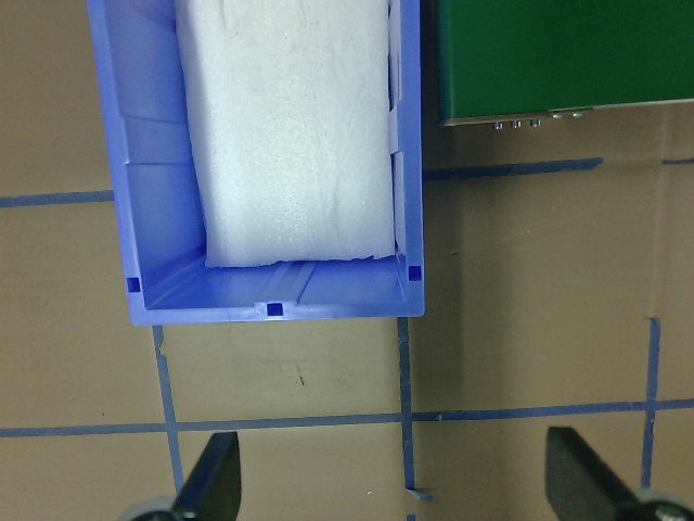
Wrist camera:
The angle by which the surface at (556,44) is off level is 2 deg.
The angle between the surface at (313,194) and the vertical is 90 deg.
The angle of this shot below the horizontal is 78 deg.
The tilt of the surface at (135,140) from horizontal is 86 deg.
